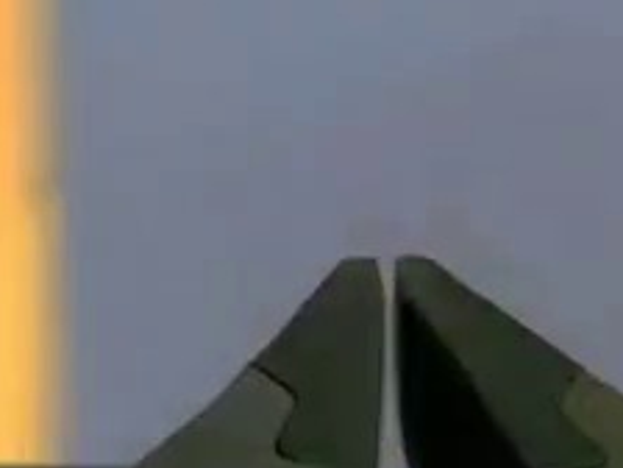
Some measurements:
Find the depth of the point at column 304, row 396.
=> Estimated at 7.1 centimeters.
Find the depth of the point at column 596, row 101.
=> Estimated at 20.3 centimeters.
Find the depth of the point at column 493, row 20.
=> Estimated at 20.8 centimeters.
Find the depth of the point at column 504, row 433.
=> Estimated at 6.7 centimeters.
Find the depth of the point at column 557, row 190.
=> Estimated at 19.5 centimeters.
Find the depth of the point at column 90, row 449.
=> Estimated at 17.1 centimeters.
